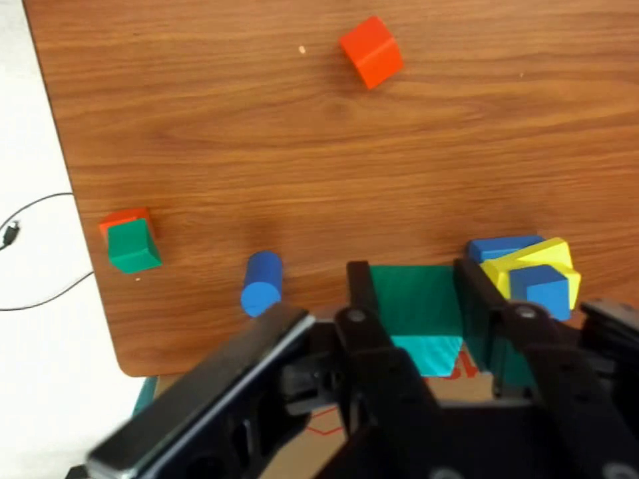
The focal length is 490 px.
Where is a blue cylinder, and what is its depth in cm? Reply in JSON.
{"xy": [263, 278], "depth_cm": 35.2}
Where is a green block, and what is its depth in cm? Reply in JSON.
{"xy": [132, 251], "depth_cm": 34.2}
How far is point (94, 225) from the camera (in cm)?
38.1
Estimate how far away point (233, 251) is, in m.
0.395
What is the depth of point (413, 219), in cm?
39.7
